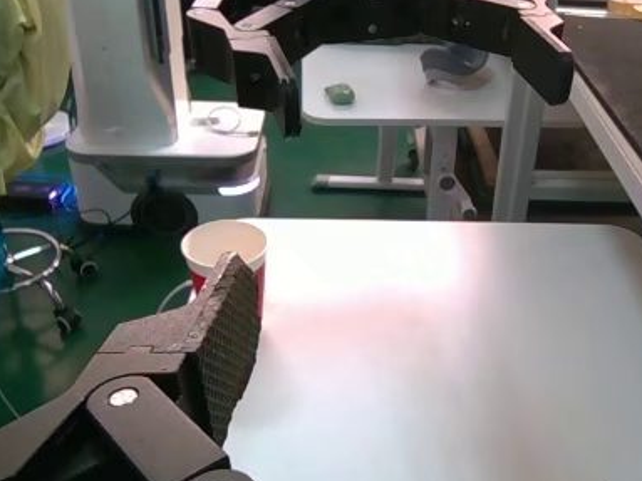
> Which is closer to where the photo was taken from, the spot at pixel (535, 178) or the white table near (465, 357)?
The white table near (465, 357).
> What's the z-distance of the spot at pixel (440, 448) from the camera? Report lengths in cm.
67.5 cm.
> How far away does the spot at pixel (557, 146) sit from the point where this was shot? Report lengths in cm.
130.6 cm.
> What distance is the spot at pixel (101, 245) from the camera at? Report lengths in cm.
244.3 cm.
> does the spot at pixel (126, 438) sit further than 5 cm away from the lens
Yes.
